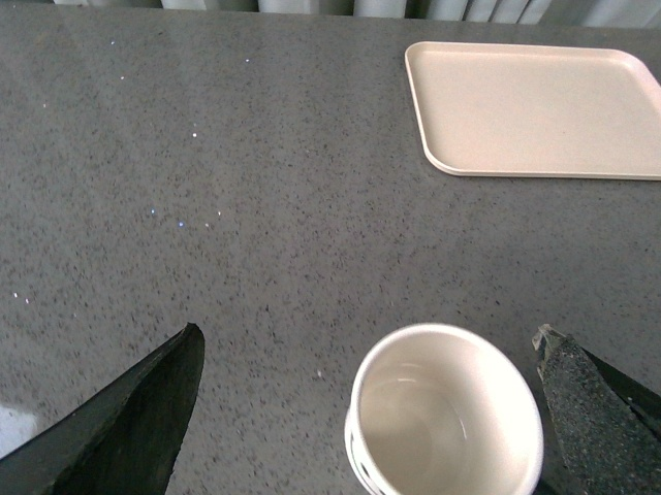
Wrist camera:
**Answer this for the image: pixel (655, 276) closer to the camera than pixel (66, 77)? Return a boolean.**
true

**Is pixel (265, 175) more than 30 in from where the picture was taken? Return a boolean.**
false

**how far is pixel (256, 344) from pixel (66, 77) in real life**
15.2 in

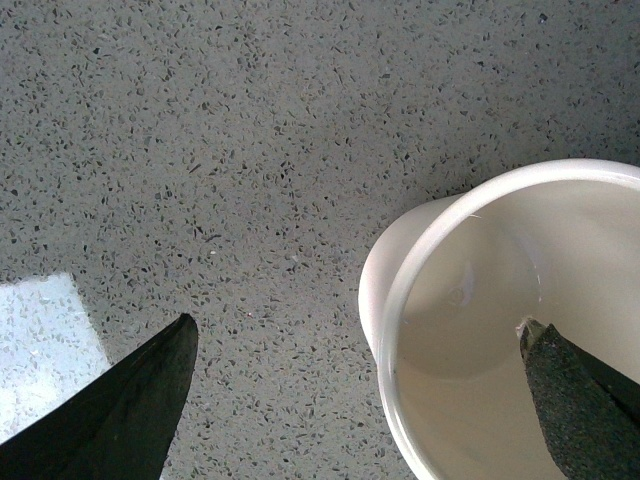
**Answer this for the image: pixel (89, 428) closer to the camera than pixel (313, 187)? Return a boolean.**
true

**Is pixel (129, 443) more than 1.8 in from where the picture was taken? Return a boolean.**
true

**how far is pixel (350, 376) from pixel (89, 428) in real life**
5.0 in

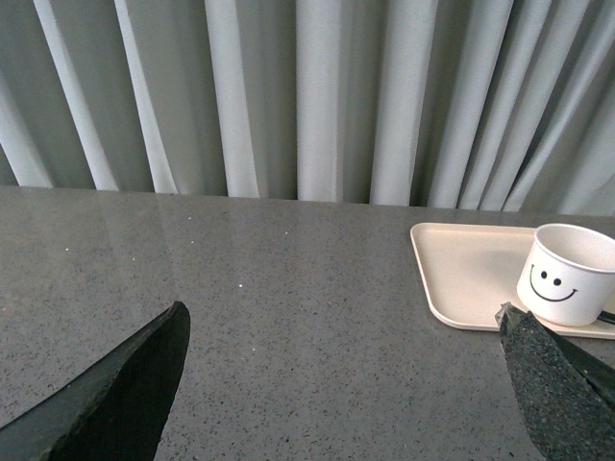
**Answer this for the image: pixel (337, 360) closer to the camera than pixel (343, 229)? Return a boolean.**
true

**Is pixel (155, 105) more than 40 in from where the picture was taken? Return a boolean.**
false

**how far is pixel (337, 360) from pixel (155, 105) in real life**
18.7 in

